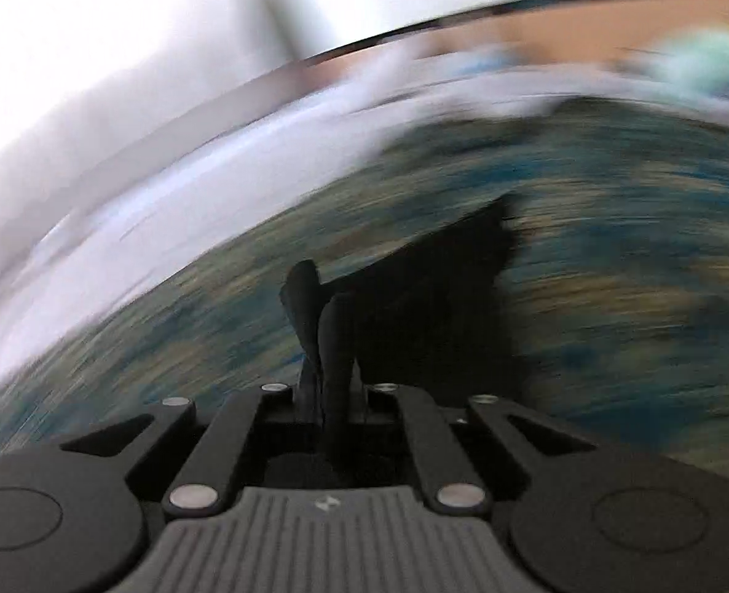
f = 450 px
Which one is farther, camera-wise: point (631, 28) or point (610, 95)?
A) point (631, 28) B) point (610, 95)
A
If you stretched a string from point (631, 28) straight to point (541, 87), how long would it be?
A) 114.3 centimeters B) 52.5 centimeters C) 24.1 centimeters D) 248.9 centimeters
C
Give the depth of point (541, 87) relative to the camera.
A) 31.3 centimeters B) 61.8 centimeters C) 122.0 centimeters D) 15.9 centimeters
B
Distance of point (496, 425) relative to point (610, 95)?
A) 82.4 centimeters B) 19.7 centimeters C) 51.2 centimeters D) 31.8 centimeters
C
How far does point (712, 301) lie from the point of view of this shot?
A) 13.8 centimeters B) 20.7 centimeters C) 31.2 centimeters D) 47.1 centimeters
B
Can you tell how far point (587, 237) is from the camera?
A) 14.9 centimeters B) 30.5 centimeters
B
